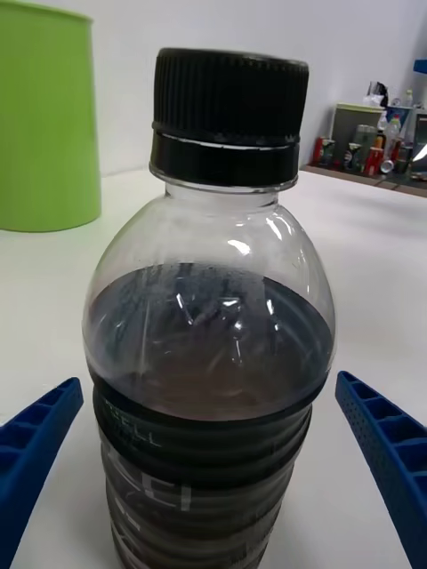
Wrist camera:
Estimate the camera's range to pixel (x=60, y=469). (Unit: m) Round it. Leave out the unit. Answer: 0.18
Depth to pixel (x=406, y=281), please. (Unit: m) Round it. Leave out the unit. Answer: 0.38
Depth of pixel (x=357, y=116) from the viewer (m)? Round it. Leave out the unit. Answer: 1.46
